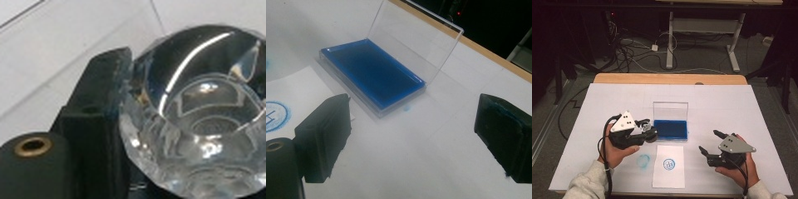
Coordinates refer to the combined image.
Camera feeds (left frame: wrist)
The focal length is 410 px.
(1) How far is the spot at [67, 60] from the spot at [39, 71] (metres)?
Solution: 0.020 meters
(2) Could you tell me how far apart the spot at [183, 8] and the spot at [51, 73] really are?
A) 0.110 meters B) 0.171 meters
Solution: B) 0.171 meters
(3) Can you tell how far the spot at [51, 73] is from the camera?
A) 0.252 meters B) 0.121 meters C) 0.058 meters
Solution: A) 0.252 meters
(4) The spot at [226, 12] and the spot at [39, 99]: distance?
A) 0.199 meters B) 0.424 meters
Solution: A) 0.199 meters
(5) Say whether the spot at [67, 60] is located less than 0.1 meters from the camera that shot this.
A) Yes B) No
Solution: B) No
